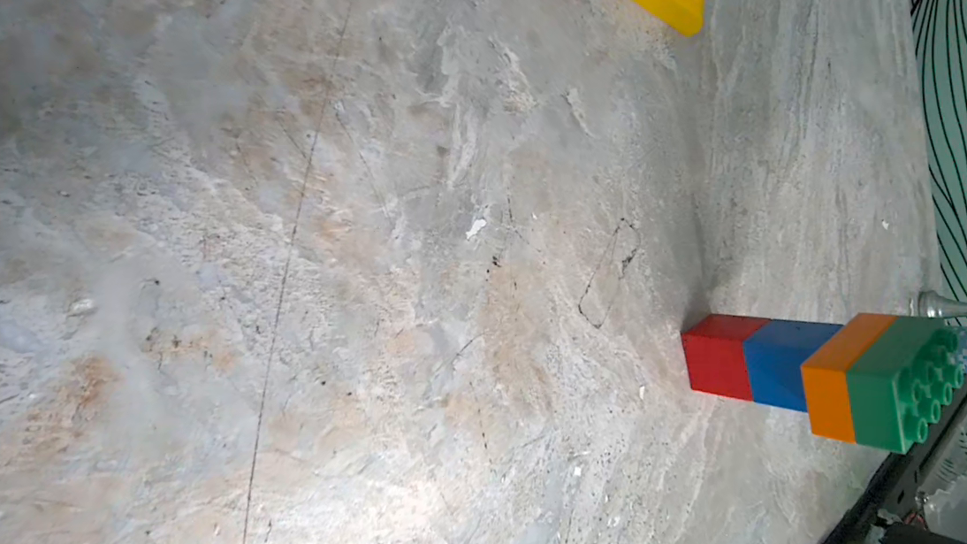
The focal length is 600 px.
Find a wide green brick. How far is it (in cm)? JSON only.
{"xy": [905, 378], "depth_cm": 24.4}
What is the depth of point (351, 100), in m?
0.217
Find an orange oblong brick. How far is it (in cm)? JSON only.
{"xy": [828, 366], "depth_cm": 25.9}
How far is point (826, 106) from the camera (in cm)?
45.8
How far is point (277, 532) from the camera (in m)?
0.198
